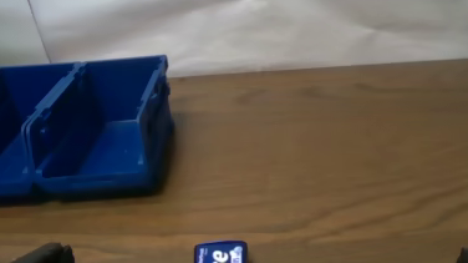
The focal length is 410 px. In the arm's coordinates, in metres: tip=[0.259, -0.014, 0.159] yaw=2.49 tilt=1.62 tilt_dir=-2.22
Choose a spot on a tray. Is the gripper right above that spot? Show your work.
Tray: pixel (103, 143)
Going straight down, the gripper lands: below the picture
Offset right in the picture ≈ -0.214 m
Offset up in the picture ≈ 0.286 m
Picture right, in the arm's axes = (cos(yaw), sin(yaw)) = (cos(2.49), sin(2.49)) = (-0.795, 0.606)
Picture up, in the arm's axes = (-sin(yaw), cos(yaw)) = (-0.606, -0.795)
Move = offset right · picture right + offset up · picture up = -0.214 · (-0.795, 0.606) + 0.286 · (-0.606, -0.795) = (-0.003, -0.357) m
New position = tip + move = (0.259, -0.014) + (-0.003, -0.357) = (0.256, -0.371) m
Distance to move = √((-0.003)² + (-0.357)²) = 0.357 m
Lined up (within 0.02 m)? 0.357 ≥ 0.02, so no
